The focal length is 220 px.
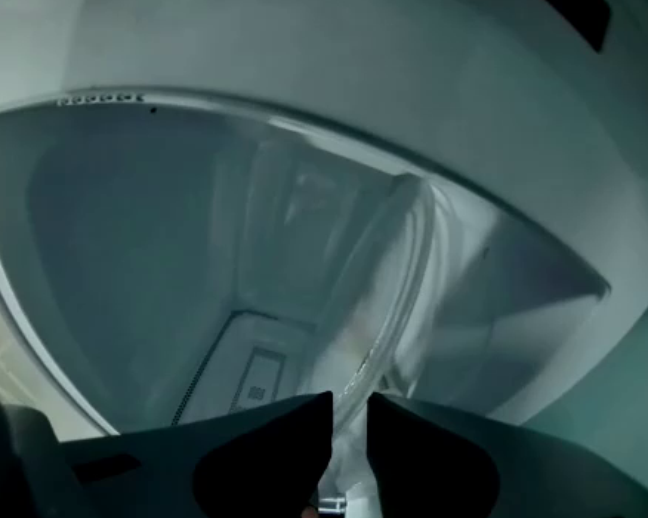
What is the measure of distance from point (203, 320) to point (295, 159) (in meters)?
0.239

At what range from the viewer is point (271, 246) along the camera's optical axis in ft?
1.071

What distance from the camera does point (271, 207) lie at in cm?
30.0

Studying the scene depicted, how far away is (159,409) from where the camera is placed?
183 millimetres

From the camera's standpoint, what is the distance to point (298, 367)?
0.327m

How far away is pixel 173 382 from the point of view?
0.713ft

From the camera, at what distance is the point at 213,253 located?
26.9cm

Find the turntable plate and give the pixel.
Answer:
[397,270]

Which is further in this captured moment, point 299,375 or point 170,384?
point 299,375

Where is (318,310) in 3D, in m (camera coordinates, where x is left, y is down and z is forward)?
(0.010, 0.086, 0.373)

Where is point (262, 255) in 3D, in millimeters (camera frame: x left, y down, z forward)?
(92, -6, 334)

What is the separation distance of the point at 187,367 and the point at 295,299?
0.622 feet

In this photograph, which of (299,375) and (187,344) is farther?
(299,375)

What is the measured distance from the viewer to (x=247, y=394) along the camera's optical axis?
267 millimetres

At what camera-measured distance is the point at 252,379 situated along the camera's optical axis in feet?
0.945

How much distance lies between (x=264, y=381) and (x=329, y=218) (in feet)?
0.813

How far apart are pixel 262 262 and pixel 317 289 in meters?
0.094
